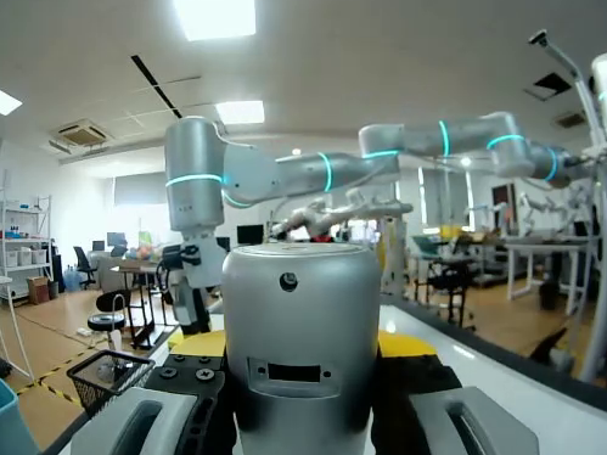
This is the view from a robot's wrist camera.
Estimate the true distance between pixel [119, 135] and pixel [232, 240]. Answer in metres. Roughly is fine. Answer: 2.8
what's the real distance pixel [504, 344] to pixel [492, 305]
Answer in metres. Roughly is fine. Answer: 1.1
What's the depth to pixel [504, 344] (metres)? Roughly is fine. Answer: 1.5
